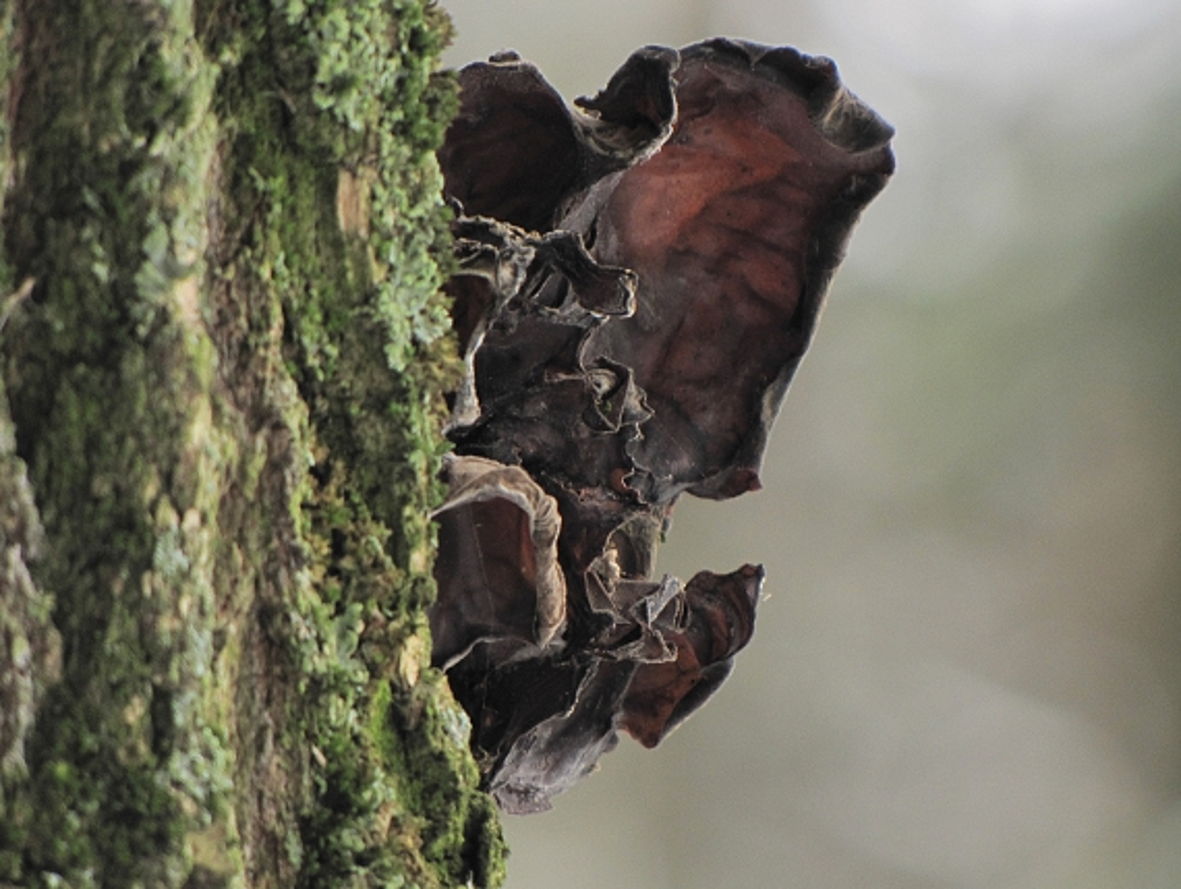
Prompt: The spot at x=328, y=527 nearer to the lens than the wood ear mushroom?
[a] No
[b] Yes
Response: [b]

Prompt: Between the spot at x=154, y=556 and the wood ear mushroom at x=624, y=376, what's the distance?
[a] 6 centimetres
[b] 3 centimetres
Response: [a]

Prompt: 10 centimetres — is the spot at x=208, y=71 closer than that to the camera?
[a] Yes
[b] No
Response: [b]

Prompt: What depth would a depth sensor at the camera report for the spot at x=554, y=678?
[a] 39 centimetres
[b] 20 centimetres
[c] 5 centimetres
[d] 10 centimetres
Response: [b]

